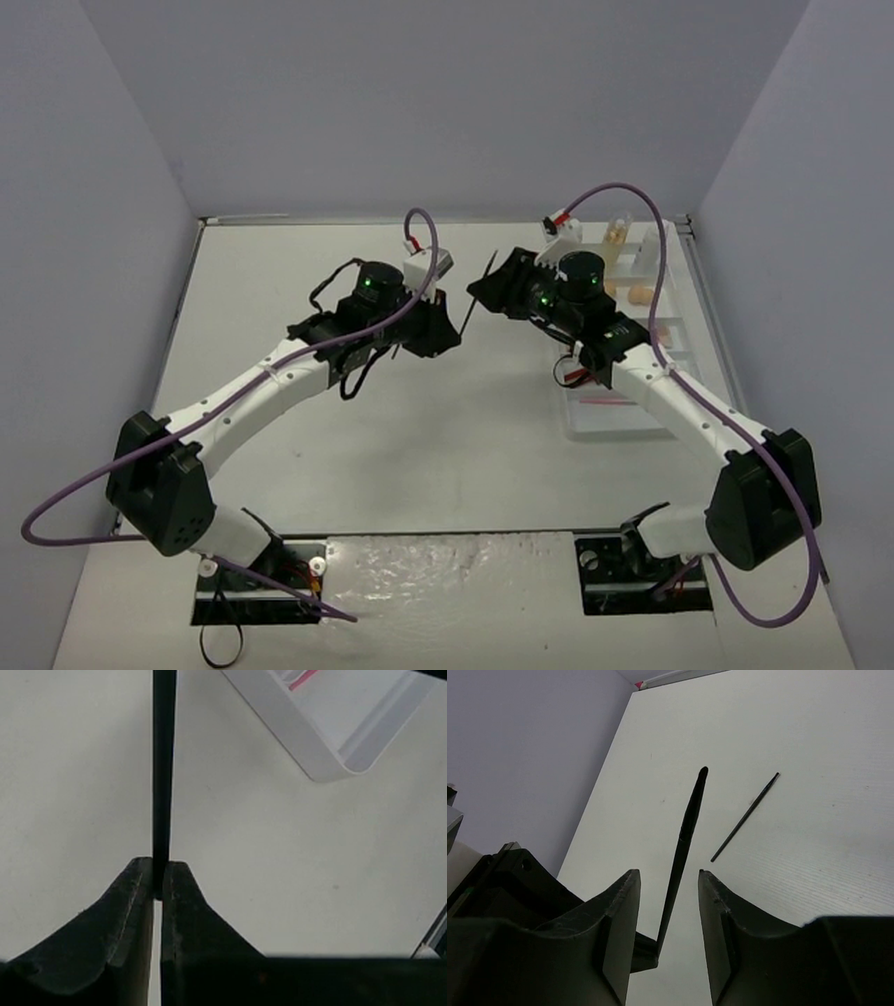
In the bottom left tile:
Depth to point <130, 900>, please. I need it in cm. 10.9
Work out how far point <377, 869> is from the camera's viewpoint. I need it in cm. 43.9
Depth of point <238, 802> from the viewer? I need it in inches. 15.1
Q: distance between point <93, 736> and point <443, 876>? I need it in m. 0.322
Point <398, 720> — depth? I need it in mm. 430
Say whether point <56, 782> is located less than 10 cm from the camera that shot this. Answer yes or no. no
